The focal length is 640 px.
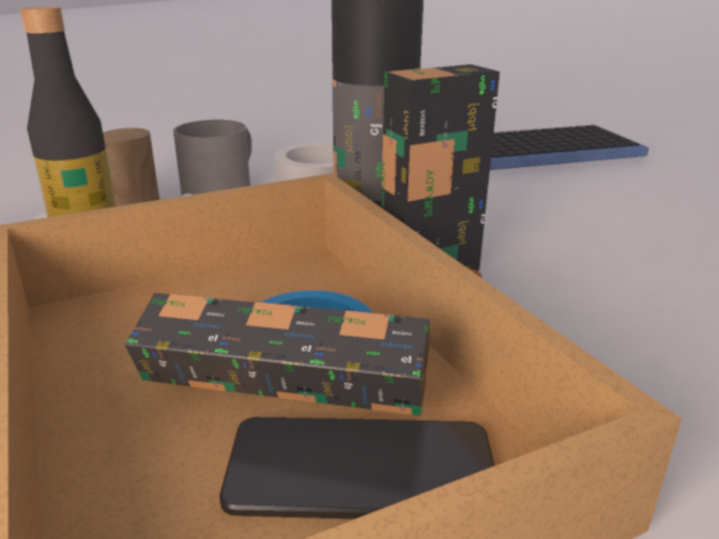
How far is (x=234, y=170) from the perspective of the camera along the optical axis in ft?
2.45

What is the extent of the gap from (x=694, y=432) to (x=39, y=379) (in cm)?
43.8

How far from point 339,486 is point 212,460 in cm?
8.1

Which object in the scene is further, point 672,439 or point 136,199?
point 136,199

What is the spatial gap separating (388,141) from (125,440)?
1.008ft

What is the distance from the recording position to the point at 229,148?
28.78 inches

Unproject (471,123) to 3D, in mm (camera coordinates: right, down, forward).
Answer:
(91, -120, 528)

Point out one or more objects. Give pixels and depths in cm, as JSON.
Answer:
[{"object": "phone", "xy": [345, 464], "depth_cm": 36.2}, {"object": "cylinder", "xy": [132, 166], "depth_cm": 69.8}, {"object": "mug", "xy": [212, 155], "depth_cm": 72.5}, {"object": "bottle", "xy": [63, 123], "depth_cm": 51.6}]

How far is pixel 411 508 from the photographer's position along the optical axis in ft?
0.83

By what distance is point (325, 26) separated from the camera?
7.781ft

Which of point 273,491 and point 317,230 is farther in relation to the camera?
point 317,230

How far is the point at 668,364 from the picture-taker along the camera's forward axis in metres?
0.47

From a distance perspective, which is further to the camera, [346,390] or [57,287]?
[57,287]

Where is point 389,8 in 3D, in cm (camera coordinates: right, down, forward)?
(2.7, -23.3, 57.1)

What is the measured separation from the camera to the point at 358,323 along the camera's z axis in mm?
393

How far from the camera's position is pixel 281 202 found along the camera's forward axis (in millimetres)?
598

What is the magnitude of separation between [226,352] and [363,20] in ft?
1.14

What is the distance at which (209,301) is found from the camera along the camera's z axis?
16.38 inches
